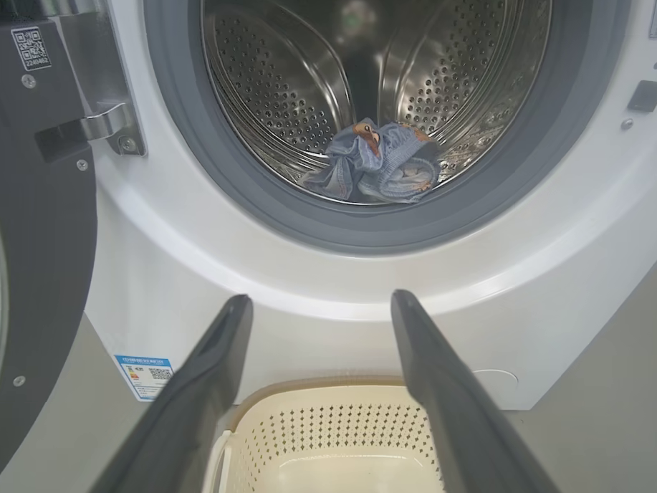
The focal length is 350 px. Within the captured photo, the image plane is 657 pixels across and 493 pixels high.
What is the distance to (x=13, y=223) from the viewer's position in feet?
0.61

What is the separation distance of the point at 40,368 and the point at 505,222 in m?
0.38

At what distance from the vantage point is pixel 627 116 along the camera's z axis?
0.25 metres

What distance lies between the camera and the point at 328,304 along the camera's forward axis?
36.9 centimetres

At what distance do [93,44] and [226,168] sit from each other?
0.11 metres

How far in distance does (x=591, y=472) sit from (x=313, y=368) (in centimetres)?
38.5

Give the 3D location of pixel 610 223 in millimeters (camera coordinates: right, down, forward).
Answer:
(244, -20, 294)

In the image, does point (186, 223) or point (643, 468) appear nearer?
point (186, 223)

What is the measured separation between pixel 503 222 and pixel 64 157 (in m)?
0.34

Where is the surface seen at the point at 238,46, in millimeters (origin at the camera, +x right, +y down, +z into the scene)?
(-117, -261, 449)

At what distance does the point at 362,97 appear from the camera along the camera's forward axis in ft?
1.67

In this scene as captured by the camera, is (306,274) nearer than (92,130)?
No

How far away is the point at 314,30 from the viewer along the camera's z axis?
450 mm

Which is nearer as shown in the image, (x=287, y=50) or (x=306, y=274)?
(x=306, y=274)

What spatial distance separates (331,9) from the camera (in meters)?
0.44

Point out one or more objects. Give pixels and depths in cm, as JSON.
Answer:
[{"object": "washing machine door", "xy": [46, 276], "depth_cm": 21.5}]

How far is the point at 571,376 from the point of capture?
1.774 ft

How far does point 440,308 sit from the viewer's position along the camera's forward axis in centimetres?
36.3
